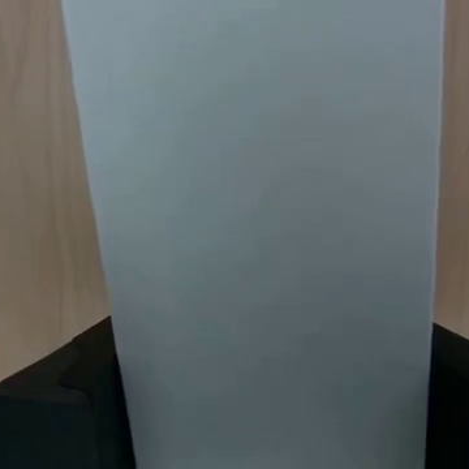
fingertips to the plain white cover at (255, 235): 50 millimetres
